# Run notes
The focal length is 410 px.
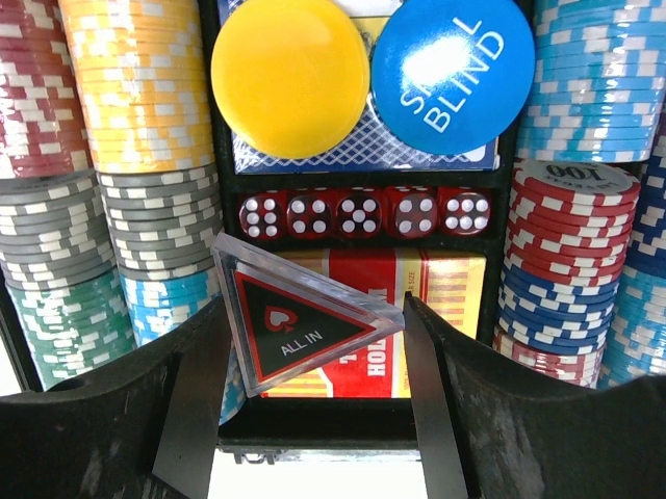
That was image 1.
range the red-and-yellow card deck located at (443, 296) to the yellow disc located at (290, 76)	10 cm.
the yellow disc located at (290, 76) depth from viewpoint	13 cm.
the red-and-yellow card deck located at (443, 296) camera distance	16 cm.
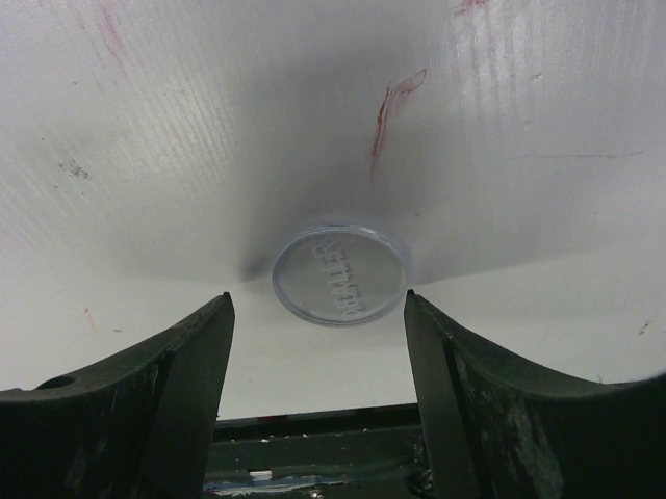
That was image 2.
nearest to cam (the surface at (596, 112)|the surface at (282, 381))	The surface at (596, 112).
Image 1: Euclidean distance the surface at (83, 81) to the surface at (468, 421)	14 cm.
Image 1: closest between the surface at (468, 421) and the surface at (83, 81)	The surface at (468, 421).
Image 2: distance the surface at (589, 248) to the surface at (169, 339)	14 cm.
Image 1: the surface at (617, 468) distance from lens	4 cm.
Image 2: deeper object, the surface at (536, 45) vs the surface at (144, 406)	The surface at (536, 45).
